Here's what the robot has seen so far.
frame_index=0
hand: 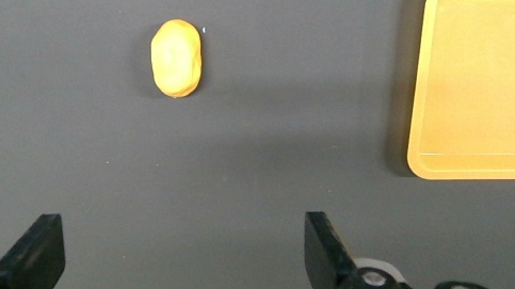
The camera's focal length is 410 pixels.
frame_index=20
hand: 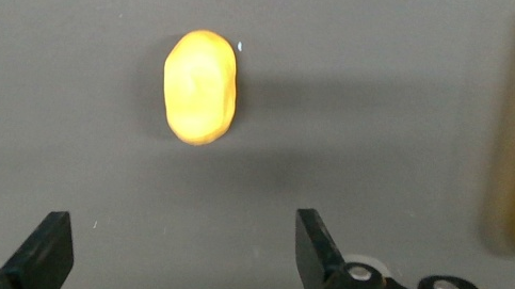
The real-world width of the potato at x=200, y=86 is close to 2.3 inches.
